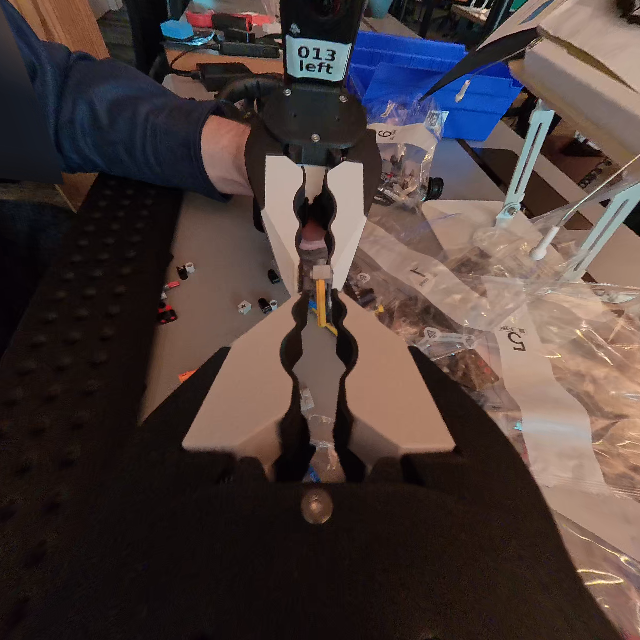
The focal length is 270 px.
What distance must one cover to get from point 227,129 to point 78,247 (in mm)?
184

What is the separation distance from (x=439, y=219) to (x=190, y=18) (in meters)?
0.82

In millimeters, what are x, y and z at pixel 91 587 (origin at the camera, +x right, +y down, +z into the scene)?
(-35, 40, 41)

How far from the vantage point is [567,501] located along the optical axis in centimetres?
19.5

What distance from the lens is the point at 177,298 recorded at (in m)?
0.26

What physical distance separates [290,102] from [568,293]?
0.31m

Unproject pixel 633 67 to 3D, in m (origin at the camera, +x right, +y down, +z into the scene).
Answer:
(0.225, -0.181, 0.193)

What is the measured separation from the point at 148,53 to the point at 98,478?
1459 millimetres

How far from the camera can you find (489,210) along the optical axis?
410mm

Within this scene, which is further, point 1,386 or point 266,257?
point 266,257

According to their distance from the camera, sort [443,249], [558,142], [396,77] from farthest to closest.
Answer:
[558,142] → [396,77] → [443,249]

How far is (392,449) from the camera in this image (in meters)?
0.06

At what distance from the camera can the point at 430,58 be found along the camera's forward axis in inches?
23.17

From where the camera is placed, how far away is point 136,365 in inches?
8.19

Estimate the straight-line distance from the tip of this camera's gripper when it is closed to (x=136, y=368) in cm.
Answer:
16.1

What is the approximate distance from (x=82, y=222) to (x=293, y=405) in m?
0.33

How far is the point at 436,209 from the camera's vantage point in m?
0.40

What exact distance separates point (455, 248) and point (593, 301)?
0.14m

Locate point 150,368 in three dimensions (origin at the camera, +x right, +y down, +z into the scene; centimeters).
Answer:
(-14.1, 4.0, 22.3)

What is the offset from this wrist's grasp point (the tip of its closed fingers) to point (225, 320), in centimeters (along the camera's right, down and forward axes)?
(-9.1, 1.5, 10.5)

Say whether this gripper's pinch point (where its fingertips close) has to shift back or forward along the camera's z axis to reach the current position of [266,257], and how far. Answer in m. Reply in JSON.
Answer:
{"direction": "forward", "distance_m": 0.156}

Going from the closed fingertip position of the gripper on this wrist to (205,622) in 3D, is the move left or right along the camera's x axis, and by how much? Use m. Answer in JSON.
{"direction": "left", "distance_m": 0.016}

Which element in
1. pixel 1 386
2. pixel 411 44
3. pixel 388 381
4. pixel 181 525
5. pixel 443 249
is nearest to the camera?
pixel 181 525

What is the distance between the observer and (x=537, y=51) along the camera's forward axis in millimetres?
251

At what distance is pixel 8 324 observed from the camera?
0.881 ft

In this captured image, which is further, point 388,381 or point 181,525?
point 388,381

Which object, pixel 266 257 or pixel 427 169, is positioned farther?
pixel 427 169
